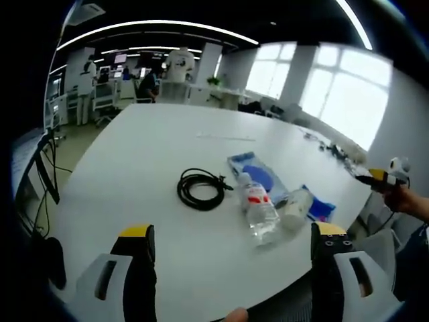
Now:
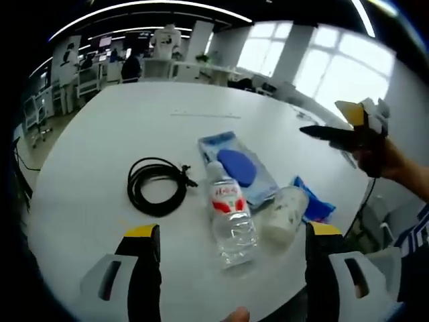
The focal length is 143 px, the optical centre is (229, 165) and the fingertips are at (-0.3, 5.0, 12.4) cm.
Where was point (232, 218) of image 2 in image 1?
[262, 207]
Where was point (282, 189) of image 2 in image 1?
[293, 192]
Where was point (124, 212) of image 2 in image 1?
[174, 208]
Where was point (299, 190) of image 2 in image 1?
[305, 192]
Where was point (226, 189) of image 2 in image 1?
[256, 189]
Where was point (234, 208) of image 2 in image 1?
[263, 201]
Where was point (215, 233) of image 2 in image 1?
[249, 220]
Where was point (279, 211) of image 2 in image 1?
[292, 205]
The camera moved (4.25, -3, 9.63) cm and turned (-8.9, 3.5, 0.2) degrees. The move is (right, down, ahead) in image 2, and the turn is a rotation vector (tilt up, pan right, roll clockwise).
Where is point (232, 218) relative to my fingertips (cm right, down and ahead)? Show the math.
Same point in image 1: (262, 207)
Lens distortion: small
Without the rotation = (262, 207) rotated by (8.9, -3.5, -0.2) degrees = (252, 183)
Disparity in y = 183 - 218 = -35 px
Pixels from centre = 183 - 165 = 18 px
Depth = (focal length * move down - pixels from centre * move ahead) / disparity = (143 * (-3) - 18 * 9.63) / (-35) = (-429 - 173.34) / (-35) = -602.34 / (-35) = 17.2 cm
Right of the camera: about 0.4 cm
Down from the camera: about 6.7 cm
From the fingertips = (right, down, depth) - fingertips = (0.4, 6.7, 17.2) - (-0.3, 5.0, 12.4) = (0.7, 1.7, 4.8) cm
If I closed now, would that point be between the fingertips? no
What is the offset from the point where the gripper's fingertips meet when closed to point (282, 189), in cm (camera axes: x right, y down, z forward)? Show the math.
Same point in image 1: (293, 192)
Lens distortion: too large to triangulate
Estimated depth: about 24.1 cm
Right of the camera: about 9.6 cm
Down from the camera: about 4.3 cm
From the fingertips = (right, down, depth) - fingertips = (9.6, 4.3, 24.1) - (-0.3, 5.0, 12.4) = (9.9, -0.7, 11.7) cm
If I closed now, would that point be between the fingertips? no
